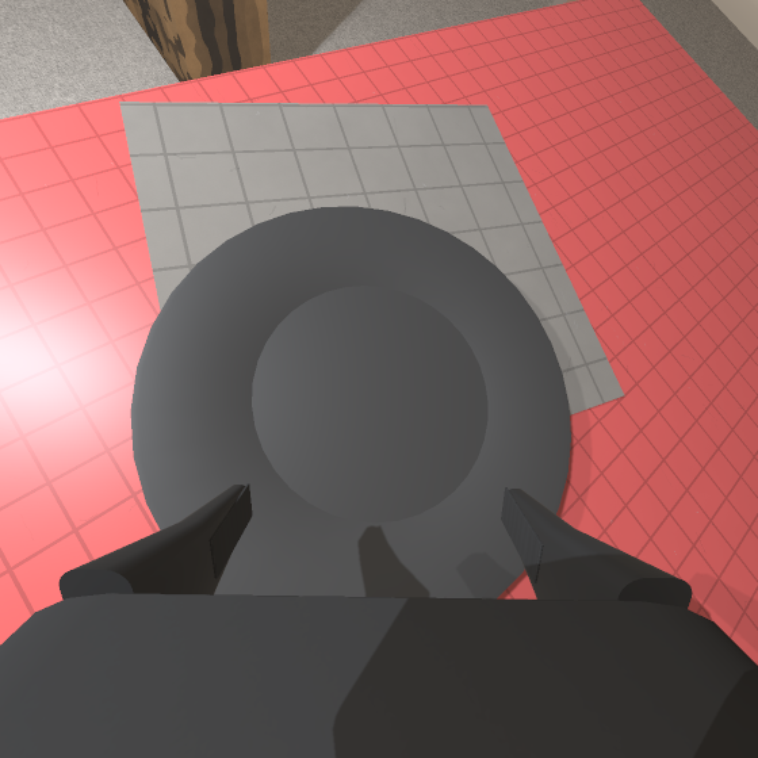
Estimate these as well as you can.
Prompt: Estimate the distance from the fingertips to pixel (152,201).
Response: Roughly 23.8 centimeters

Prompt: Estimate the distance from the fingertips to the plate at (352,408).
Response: Roughly 9.5 centimeters

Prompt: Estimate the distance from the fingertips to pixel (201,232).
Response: Roughly 20.8 centimeters

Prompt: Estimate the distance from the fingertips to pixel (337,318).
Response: Roughly 13.6 centimeters

